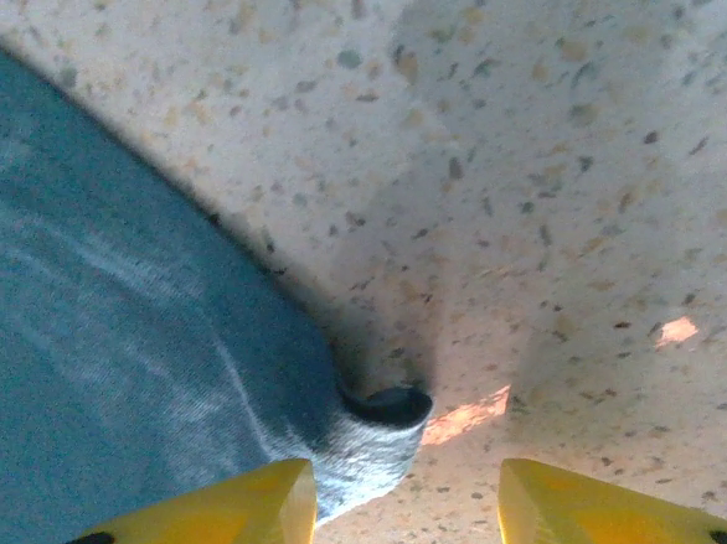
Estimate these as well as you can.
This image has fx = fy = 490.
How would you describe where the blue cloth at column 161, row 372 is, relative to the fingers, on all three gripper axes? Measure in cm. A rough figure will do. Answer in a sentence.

The arm brings its fingertips to the blue cloth by translating the gripper 5 cm left, 1 cm up and 2 cm forward.

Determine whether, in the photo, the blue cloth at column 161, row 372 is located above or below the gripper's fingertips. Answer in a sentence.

The blue cloth at column 161, row 372 appears above the gripper's fingertips in the photo.

